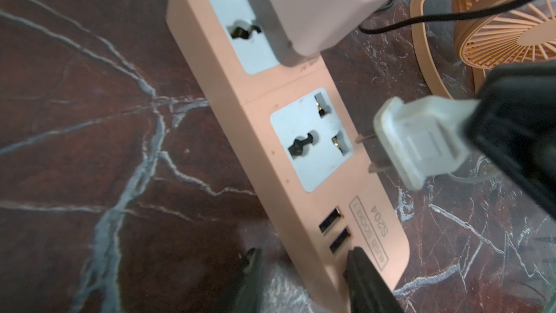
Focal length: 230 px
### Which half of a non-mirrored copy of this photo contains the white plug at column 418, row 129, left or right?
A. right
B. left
A

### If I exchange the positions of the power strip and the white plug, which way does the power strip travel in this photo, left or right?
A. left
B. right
B

